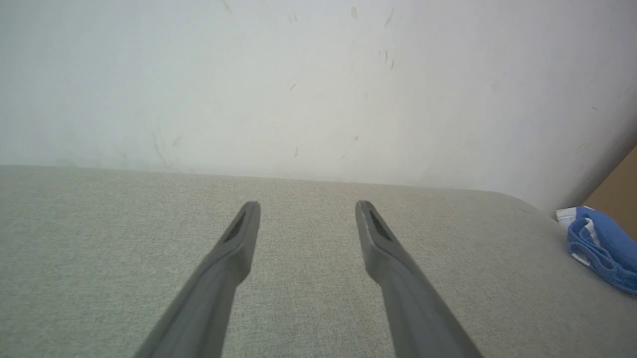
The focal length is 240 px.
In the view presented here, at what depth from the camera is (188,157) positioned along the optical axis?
0.47 m

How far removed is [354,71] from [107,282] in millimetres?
450

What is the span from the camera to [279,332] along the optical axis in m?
0.18

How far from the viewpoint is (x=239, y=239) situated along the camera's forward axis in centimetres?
8.0

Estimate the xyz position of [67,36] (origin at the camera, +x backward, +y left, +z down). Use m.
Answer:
(-0.335, 0.367, -0.199)

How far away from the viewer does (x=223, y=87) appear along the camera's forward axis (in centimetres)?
42.1

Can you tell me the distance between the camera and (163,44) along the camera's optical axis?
0.37 metres

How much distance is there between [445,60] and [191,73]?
475 mm

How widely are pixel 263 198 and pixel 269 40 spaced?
0.858ft

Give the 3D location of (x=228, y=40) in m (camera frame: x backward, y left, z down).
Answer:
(-0.385, 0.142, -0.210)

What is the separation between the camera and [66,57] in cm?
34.9

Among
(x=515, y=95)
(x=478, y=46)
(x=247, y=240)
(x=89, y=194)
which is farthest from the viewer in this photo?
(x=515, y=95)

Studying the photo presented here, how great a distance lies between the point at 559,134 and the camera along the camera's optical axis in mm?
664

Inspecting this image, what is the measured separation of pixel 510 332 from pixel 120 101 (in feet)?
1.98

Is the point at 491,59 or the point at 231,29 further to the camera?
the point at 491,59

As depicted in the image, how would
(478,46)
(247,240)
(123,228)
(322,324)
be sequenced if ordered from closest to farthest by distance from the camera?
1. (247,240)
2. (322,324)
3. (123,228)
4. (478,46)

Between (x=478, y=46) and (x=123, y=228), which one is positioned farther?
(x=478, y=46)

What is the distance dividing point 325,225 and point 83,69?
440 mm

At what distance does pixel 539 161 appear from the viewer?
27.82 inches

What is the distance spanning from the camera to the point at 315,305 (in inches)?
7.91

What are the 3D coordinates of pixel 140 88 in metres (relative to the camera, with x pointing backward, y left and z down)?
(-0.394, 0.291, -0.137)

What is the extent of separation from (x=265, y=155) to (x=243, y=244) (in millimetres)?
438
